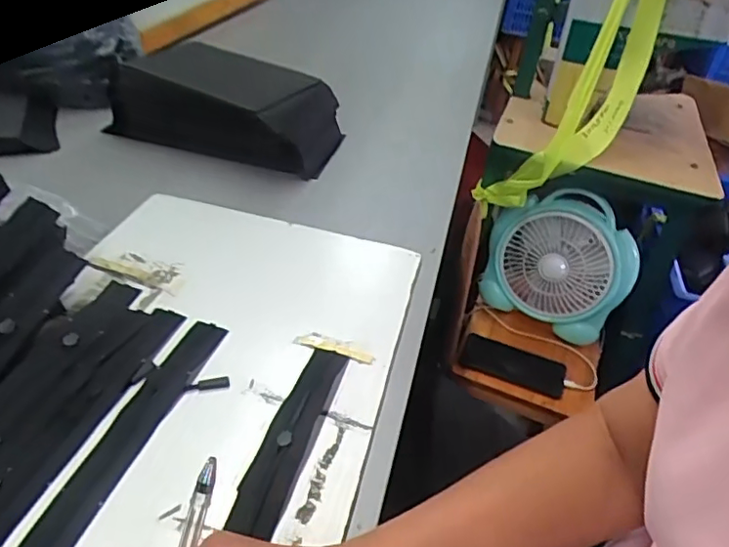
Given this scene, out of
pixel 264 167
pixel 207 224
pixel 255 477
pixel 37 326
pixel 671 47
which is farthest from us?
pixel 671 47

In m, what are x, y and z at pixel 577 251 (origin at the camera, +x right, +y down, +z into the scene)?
(0.353, -0.037, 0.986)

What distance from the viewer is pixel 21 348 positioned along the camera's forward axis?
0.443 m

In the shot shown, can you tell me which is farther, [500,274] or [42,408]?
[500,274]

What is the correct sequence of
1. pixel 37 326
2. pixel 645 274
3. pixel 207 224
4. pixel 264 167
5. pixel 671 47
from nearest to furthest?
pixel 37 326, pixel 207 224, pixel 264 167, pixel 671 47, pixel 645 274

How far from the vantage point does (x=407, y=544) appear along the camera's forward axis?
330 millimetres

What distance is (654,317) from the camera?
1.024m

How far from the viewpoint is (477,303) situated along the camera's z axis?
1089mm

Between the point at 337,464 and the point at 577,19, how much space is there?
83.7 centimetres

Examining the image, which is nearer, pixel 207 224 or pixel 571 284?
pixel 207 224

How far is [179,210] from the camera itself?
2.116 ft

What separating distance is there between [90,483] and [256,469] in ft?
0.359

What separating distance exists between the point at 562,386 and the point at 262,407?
62.6 centimetres

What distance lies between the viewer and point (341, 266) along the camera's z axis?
65.5cm

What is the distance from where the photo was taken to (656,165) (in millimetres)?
887

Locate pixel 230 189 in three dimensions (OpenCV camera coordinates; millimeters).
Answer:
(-187, -118, 826)

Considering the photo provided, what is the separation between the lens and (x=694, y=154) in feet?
3.113

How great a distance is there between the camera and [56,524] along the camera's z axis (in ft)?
1.220

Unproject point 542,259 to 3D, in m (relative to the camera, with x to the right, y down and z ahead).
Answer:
(0.302, -0.024, 1.006)

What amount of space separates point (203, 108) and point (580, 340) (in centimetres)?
71.4

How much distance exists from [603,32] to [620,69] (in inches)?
3.54

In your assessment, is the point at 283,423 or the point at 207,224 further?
the point at 207,224
